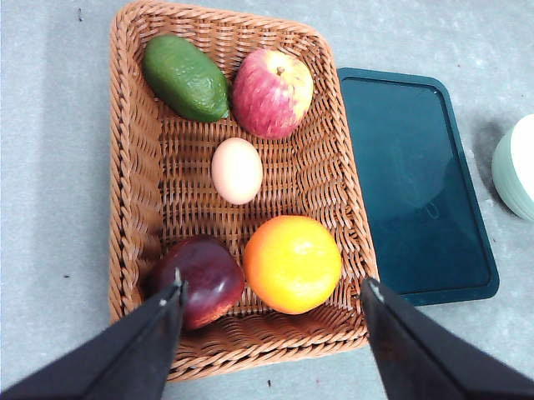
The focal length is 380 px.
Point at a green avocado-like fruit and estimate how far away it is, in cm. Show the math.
Location: (180, 74)
Opposite edges: (166, 103), (207, 56)
Span in the image = sqrt((207 - 166)**2 + (103 - 56)**2) = 62 px
Real span ~ 5.4 cm
Depth = focal length * real span / span in the image = 380 * 5.4 / 62 = 33.1 cm
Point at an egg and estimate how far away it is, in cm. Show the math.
Location: (236, 162)
Opposite edges: (236, 137), (236, 204)
Span in the image = 204 - 137 = 67 px
Real span ~ 5.8 cm
Depth = focal length * real span / span in the image = 380 * 5.8 / 67 = 32.9 cm
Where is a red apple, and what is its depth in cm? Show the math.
Location: (273, 83)
Opposite edges: (258, 135), (284, 54)
Span in the image = sqrt((284 - 258)**2 + (135 - 54)**2) = 85 px
Real span ~ 7.4 cm
Depth = focal length * real span / span in the image = 380 * 7.4 / 85 = 33.1 cm
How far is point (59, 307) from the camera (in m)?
0.287
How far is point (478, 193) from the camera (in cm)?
45.4
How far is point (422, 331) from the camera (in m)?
0.091
